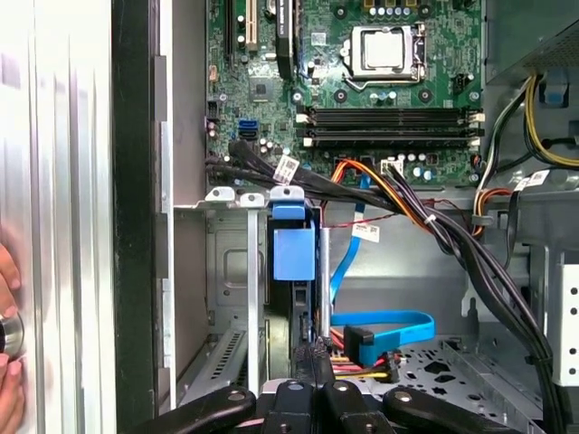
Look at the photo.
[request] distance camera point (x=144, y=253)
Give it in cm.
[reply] 16.8 cm
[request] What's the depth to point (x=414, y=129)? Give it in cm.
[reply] 31.0 cm
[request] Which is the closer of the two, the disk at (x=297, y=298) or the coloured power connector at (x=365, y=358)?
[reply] the coloured power connector
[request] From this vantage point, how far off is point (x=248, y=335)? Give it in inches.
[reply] 7.4 in
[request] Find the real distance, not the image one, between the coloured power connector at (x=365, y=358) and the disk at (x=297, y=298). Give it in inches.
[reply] 2.0 in
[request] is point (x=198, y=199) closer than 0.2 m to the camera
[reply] no
